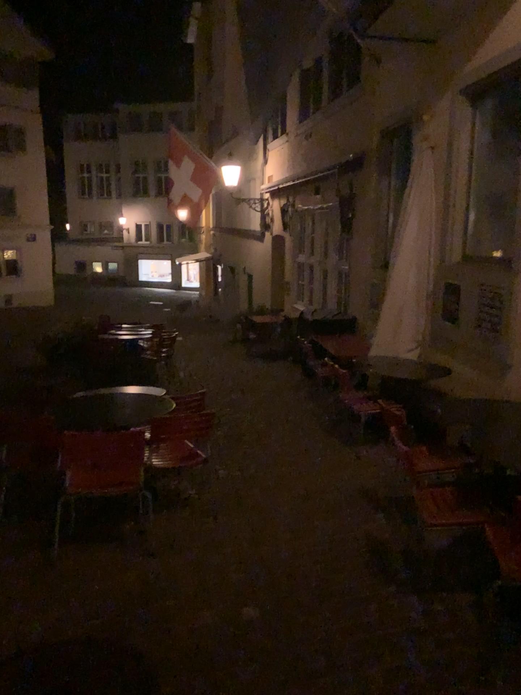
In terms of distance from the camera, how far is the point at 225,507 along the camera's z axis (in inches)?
158

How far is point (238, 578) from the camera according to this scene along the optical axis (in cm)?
306

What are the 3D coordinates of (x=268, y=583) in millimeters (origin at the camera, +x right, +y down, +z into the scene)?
(48, 1269, 3004)

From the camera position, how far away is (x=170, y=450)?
364 cm

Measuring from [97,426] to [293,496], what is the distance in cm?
153

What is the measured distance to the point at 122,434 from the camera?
3.24m

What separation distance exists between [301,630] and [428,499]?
90 cm

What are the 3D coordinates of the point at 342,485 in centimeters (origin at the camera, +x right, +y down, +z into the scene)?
(62, 110, 435)

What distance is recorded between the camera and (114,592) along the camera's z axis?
2902mm

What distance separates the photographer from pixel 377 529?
3592mm

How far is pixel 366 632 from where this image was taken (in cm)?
256

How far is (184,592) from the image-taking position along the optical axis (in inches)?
115

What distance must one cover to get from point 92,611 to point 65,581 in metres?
0.33

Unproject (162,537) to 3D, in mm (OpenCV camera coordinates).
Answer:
(-590, 1207, 3525)

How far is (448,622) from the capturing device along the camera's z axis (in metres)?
2.61
